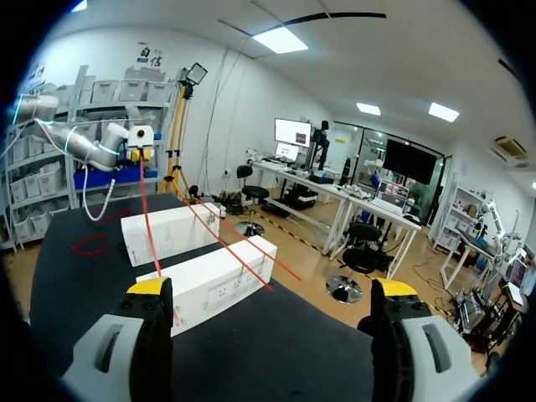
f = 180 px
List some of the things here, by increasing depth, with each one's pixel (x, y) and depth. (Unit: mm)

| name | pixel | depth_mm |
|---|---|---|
| white cardboard box | [203, 286] | 239 |
| white cardboard box | [175, 231] | 397 |
| black stool | [364, 259] | 1318 |
| black television screen | [413, 162] | 1418 |
| laptop | [390, 196] | 1599 |
| yellow tripod | [171, 182] | 1751 |
| black stool | [248, 229] | 2201 |
| computer monitor | [297, 133] | 2350 |
| computer monitor | [290, 152] | 2536 |

